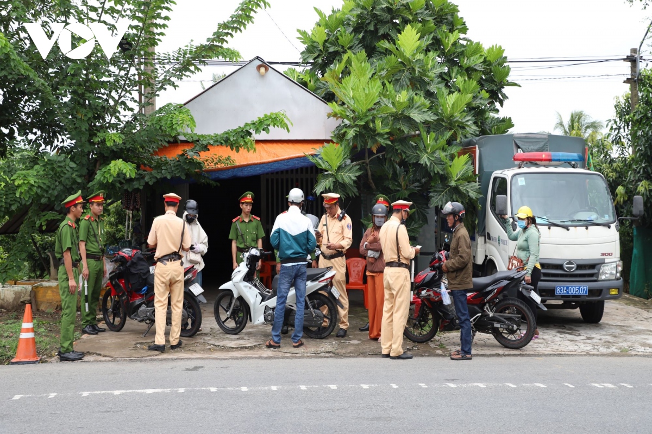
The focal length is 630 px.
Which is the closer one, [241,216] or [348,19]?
[241,216]

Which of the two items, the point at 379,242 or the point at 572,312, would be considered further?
the point at 572,312

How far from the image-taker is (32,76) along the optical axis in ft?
29.1

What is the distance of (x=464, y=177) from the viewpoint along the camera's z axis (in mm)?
10086

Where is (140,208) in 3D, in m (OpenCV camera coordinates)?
(-3.75, -0.17, 12.77)

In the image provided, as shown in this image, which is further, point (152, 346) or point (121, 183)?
point (121, 183)

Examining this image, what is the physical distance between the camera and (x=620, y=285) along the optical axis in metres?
9.02

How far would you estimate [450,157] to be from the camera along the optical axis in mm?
10234

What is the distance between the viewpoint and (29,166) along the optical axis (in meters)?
9.33

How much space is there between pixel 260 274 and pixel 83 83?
4.43m

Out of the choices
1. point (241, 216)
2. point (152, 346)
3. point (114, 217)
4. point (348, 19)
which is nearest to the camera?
point (152, 346)

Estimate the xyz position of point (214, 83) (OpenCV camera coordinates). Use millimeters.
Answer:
(-2024, -2428, 11469)

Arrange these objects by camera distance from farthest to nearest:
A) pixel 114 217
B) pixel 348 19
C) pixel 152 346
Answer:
1. pixel 114 217
2. pixel 348 19
3. pixel 152 346

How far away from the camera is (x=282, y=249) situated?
774 cm

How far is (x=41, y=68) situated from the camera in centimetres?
968

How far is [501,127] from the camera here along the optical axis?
12.5 metres

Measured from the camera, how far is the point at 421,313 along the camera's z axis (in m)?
8.06

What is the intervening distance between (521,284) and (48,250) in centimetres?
895

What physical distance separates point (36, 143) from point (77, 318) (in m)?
2.91

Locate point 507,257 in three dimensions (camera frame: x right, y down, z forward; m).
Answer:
(2.62, 0.59, 9.16)

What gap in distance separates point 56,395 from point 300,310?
3.06 metres

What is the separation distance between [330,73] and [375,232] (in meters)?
4.29

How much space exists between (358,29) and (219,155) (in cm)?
417
